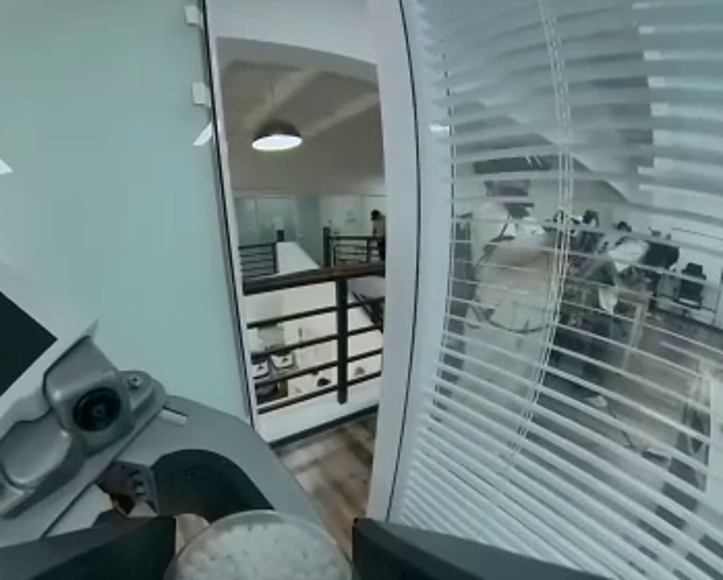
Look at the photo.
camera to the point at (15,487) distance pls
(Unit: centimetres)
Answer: 4.4
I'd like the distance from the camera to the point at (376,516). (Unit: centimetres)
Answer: 50.8
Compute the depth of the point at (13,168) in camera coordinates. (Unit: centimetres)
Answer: 66.3
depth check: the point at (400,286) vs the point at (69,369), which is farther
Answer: point at (400,286)
